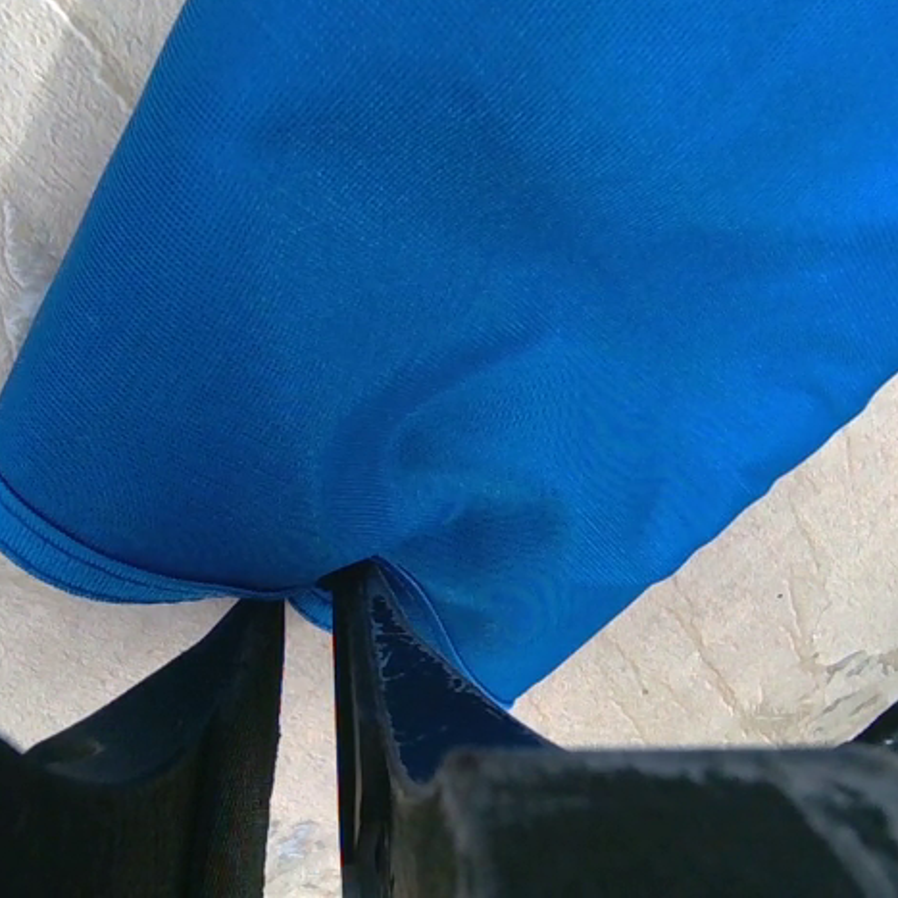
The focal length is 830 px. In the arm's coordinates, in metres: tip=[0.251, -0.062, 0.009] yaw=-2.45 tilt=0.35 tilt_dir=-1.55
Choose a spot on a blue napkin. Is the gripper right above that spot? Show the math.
Blue napkin: at (529, 239)
Where the gripper would land: (321, 584)
Offset right in the picture ≈ 0.028 m
Offset up in the picture ≈ 0.064 m
Picture right, in the arm's axes = (cos(yaw), sin(yaw)) = (cos(-2.45), sin(-2.45)) = (-0.770, -0.638)
Picture up, in the arm's axes = (-sin(yaw), cos(yaw)) = (0.638, -0.770)
Move = offset right · picture right + offset up · picture up = 0.028 · (-0.770, -0.638) + 0.064 · (0.638, -0.770) = (0.019, -0.067) m
Target = tip + move = (0.251, -0.062) + (0.019, -0.067) = (0.270, -0.129) m
Length of the move = √(0.019² + (-0.067)²) = 0.070 m
Lined up (within 0.02 m)? 0.070 ≥ 0.02, so no
